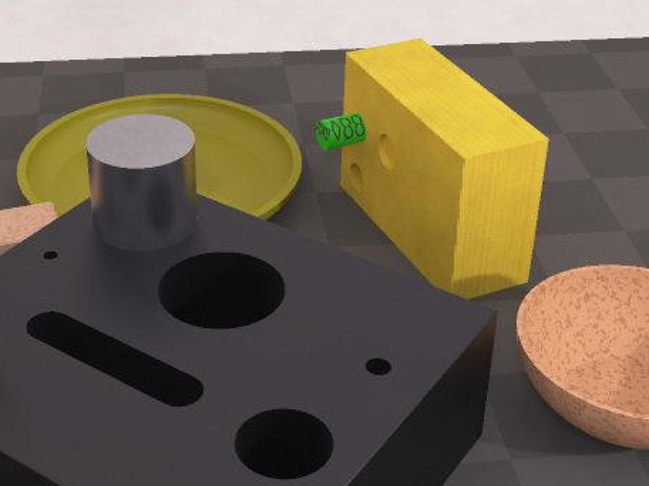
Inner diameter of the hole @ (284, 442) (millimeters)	32mm
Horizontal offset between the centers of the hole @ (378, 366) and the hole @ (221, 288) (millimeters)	71mm
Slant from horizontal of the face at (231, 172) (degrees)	0 degrees
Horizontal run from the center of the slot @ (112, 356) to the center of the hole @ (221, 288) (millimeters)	54mm
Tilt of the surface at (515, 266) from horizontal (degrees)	90 degrees
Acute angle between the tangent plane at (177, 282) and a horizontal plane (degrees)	90 degrees
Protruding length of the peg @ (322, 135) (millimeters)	20mm
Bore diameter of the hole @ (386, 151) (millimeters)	17mm
